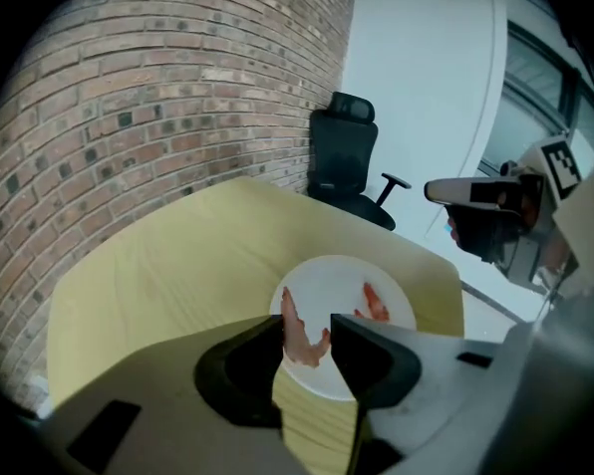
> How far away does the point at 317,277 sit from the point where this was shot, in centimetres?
The camera is 17.2cm from the point at 317,277.
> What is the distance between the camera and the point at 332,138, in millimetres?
I'd say 864mm.
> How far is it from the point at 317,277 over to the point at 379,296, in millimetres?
~78mm
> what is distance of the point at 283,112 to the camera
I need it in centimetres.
That's 64.8cm.
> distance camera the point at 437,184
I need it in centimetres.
Somewhere near 12.4cm.
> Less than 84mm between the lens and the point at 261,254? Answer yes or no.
no
